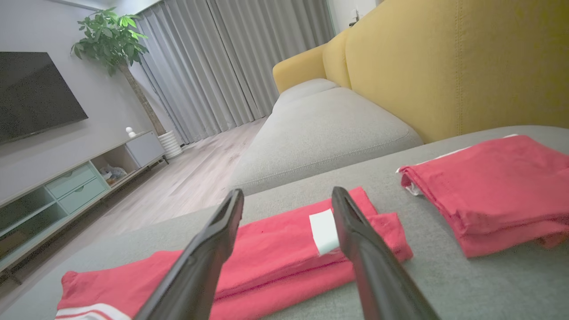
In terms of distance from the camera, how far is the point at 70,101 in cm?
213.7

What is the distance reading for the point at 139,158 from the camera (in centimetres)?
247.3

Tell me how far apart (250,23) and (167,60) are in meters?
1.410

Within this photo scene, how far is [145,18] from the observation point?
122.07 inches

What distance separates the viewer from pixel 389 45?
681 millimetres

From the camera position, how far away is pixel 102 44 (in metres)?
2.444

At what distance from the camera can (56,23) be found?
7.341 ft

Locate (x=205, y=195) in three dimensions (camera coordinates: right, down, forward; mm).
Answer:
(-552, 123, 1520)

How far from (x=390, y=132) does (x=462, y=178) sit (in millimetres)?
377

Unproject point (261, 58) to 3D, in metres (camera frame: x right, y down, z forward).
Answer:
(-0.351, -1.796, 3.274)

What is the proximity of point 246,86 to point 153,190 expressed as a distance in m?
2.179

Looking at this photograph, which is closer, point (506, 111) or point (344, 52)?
point (506, 111)

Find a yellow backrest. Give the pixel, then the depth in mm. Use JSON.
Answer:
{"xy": [444, 58], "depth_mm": 449}

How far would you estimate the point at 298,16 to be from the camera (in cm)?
301.4

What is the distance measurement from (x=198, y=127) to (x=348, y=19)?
2770 mm

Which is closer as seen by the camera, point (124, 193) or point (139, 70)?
point (124, 193)

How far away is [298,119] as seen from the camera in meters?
0.898

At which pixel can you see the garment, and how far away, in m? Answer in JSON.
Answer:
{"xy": [275, 248], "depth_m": 0.226}

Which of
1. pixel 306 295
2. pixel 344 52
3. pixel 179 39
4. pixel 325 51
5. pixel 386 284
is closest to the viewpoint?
pixel 386 284
